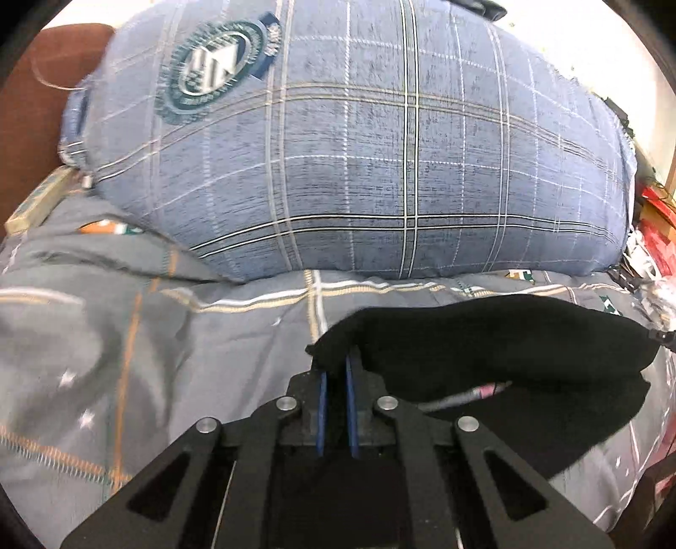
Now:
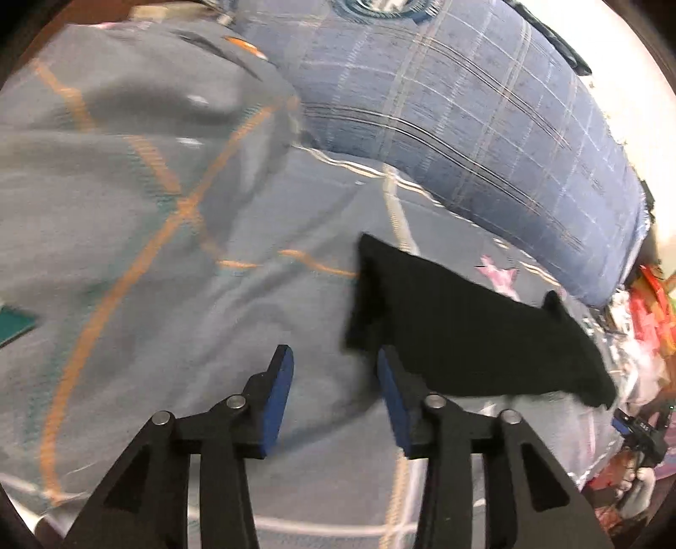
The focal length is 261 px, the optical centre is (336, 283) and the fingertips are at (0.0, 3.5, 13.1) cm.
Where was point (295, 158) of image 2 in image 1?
[202, 332]
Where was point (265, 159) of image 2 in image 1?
[164, 371]
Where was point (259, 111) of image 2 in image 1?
[132, 325]
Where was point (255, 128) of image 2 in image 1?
[137, 344]
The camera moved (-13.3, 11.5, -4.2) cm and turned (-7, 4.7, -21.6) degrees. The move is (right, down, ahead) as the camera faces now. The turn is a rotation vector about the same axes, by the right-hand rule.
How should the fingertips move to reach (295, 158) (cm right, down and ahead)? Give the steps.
Same point in image 1: (202, 332)
Lens distortion: too large to triangulate
Depth by eye ≈ 30.3 cm
Right of the camera ≈ -5.2 cm
Down from the camera ≈ -15.8 cm
Offset = (right, down, depth) - fingertips = (-5.2, -15.8, 30.3) - (0.0, 3.5, 13.1) = (-5.2, -19.3, 17.2) cm
Would closing now pinch that exact spot? no
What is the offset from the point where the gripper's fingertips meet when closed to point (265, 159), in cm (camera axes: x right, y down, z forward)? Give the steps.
Same point in image 1: (164, 371)
Lens distortion: too large to triangulate
Depth by eye ≈ 24.9 cm
Right of the camera ≈ -7.6 cm
Down from the camera ≈ -13.2 cm
Offset = (right, down, depth) - fingertips = (-7.6, -13.2, 24.9) - (0.0, 3.5, 13.1) = (-7.6, -16.7, 11.8) cm
Would closing now pinch that exact spot? no
